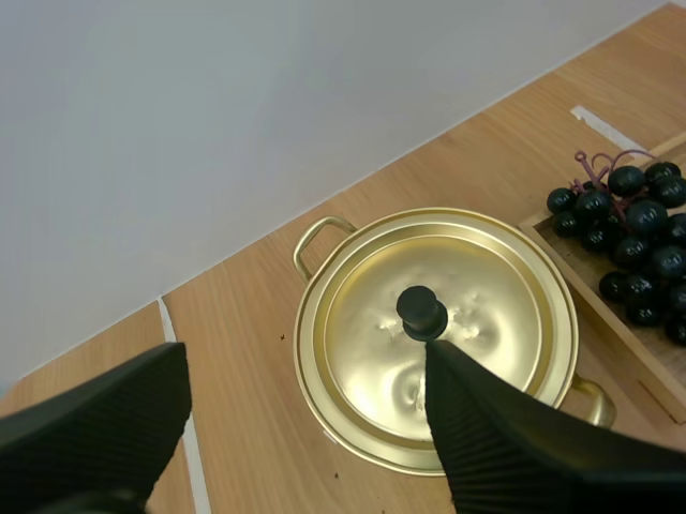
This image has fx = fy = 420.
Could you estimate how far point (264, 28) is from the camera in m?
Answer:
Seen from the camera, point (264, 28) lies at a depth of 0.293 m.
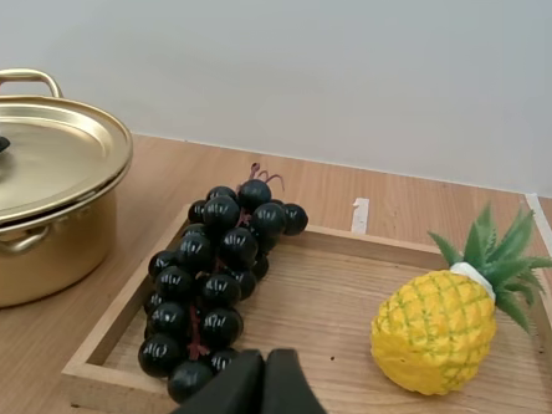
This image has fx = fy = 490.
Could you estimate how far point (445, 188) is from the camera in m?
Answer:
Seen from the camera, point (445, 188) lies at a depth of 0.461 m.
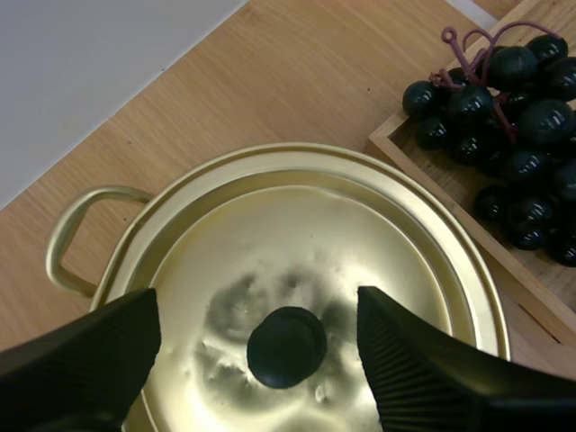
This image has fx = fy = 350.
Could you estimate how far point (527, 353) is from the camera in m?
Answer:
Seen from the camera, point (527, 353) lies at a depth of 0.201 m.
